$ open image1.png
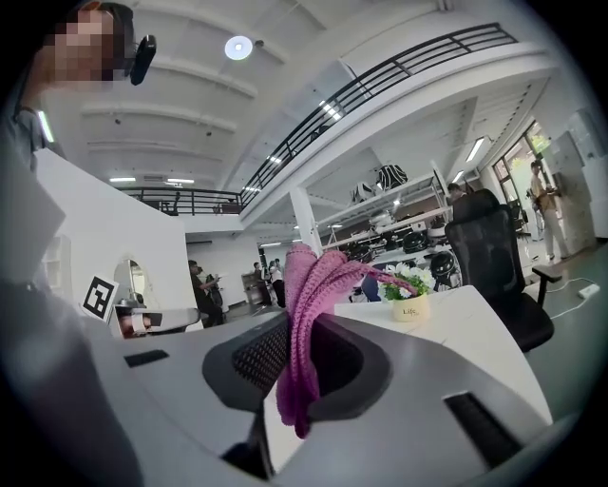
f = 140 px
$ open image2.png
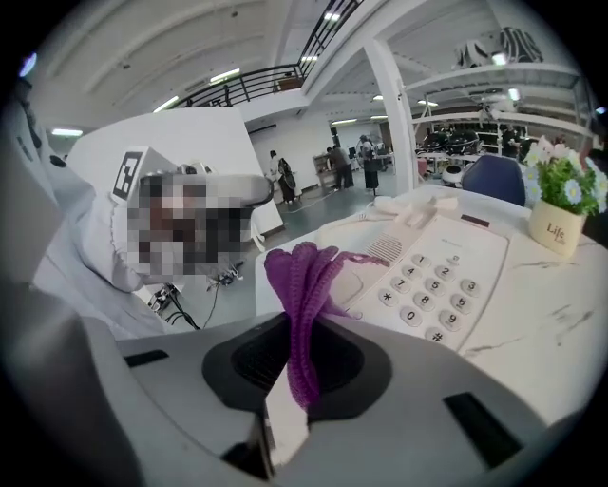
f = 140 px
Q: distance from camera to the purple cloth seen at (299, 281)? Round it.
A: The distance between the lens and the purple cloth seen at (299, 281) is 10 cm.
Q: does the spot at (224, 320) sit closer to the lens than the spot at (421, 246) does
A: no
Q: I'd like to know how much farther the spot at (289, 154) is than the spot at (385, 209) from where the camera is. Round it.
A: Measured from the camera, the spot at (289, 154) sits behind the spot at (385, 209) by 366 cm.
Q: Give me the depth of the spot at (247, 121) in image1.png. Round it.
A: Seen from the camera, the spot at (247, 121) in image1.png lies at a depth of 361 cm.
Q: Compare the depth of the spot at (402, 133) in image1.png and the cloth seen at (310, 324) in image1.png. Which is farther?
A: Between the spot at (402, 133) in image1.png and the cloth seen at (310, 324) in image1.png, the object deeper in the scene is the spot at (402, 133) in image1.png.
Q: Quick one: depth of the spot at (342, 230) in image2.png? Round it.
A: The spot at (342, 230) in image2.png lies at roughly 35 cm from the camera.
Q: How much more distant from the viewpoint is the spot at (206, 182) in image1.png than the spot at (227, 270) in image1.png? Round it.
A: Measured from the camera, the spot at (206, 182) in image1.png sits behind the spot at (227, 270) in image1.png by 117 cm.
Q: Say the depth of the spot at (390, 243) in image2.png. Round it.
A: The estimated depth of the spot at (390, 243) in image2.png from the camera is 17 cm.
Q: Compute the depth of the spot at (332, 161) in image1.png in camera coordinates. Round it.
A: The distance between the lens and the spot at (332, 161) in image1.png is 201 cm.
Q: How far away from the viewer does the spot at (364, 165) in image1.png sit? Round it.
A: The camera is separated from the spot at (364, 165) in image1.png by 266 cm.
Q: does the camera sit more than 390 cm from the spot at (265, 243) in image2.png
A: no
